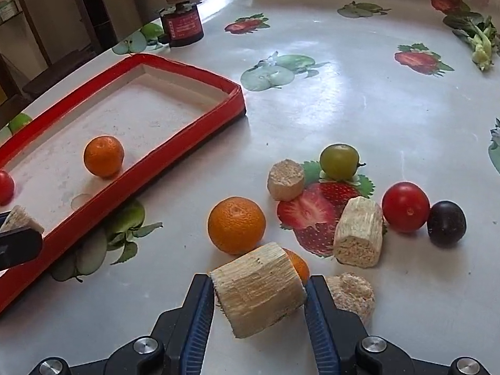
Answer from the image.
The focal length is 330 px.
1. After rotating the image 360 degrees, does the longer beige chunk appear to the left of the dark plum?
yes
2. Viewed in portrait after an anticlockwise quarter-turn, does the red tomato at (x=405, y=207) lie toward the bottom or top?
top
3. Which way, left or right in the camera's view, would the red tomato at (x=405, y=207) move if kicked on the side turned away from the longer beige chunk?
left
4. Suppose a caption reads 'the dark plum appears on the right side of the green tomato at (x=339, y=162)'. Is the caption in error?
no
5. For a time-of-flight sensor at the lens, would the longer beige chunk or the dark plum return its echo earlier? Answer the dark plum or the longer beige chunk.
the longer beige chunk
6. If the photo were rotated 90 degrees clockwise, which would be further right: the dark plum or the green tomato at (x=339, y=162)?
the green tomato
